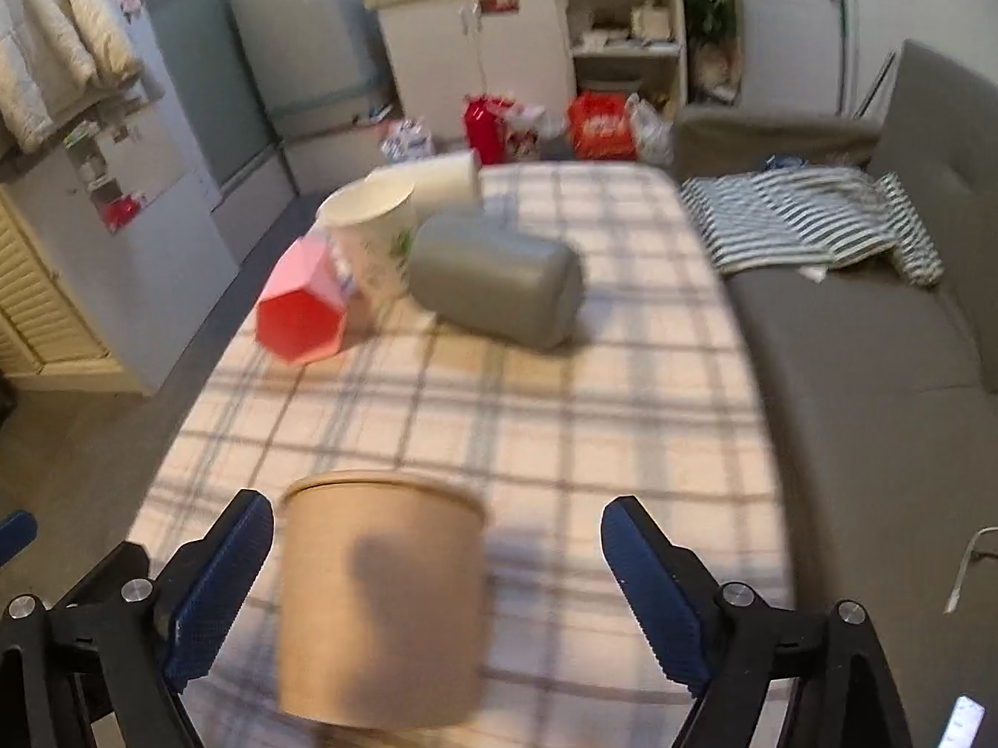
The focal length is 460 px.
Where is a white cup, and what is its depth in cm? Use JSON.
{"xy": [379, 237], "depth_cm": 31.5}
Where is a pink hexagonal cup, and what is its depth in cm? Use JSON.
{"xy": [300, 304], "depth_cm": 30.0}
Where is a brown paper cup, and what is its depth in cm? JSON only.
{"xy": [383, 618], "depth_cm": 12.9}
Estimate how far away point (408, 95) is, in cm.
165.1
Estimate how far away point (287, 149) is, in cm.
179.9
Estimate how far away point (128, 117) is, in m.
0.973
